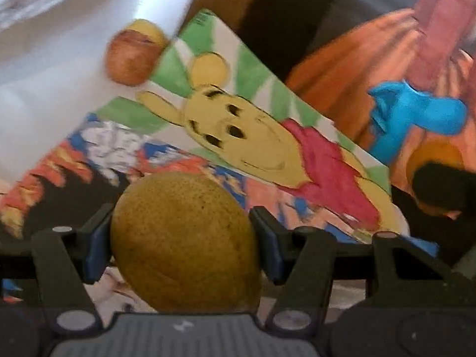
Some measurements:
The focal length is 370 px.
Seen from the camera, does reaching the bear drawing from its right put the hand between the reddish apple and the bear drawing? Return JSON.
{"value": "no"}

With the photo rotated by two full turns, is the yellow fruit at (146, 27) to the right or left of the bear drawing? Return JSON.
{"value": "left"}

